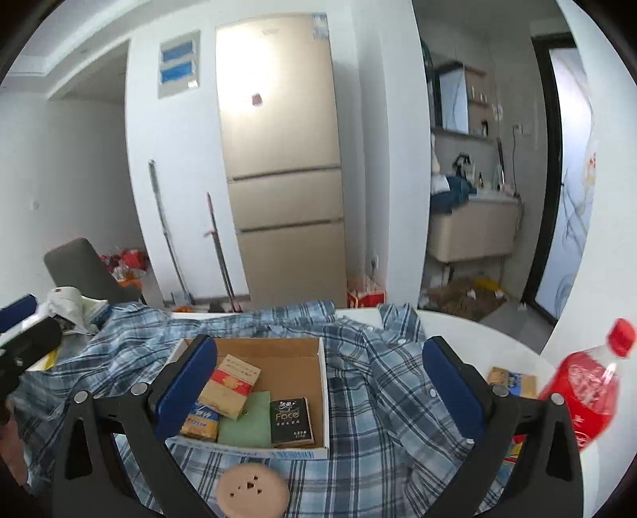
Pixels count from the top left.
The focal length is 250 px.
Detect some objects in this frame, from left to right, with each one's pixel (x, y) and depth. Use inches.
red plastic bag: [133, 258], 91.1 in
blue yellow small box: [202, 423], 9.2 in
beige red small box: [227, 391], 10.7 in
green sponge: [252, 428], 9.8 in
beige refrigerator: [276, 91], 33.4 in
white cardboard box: [320, 451], 7.9 in

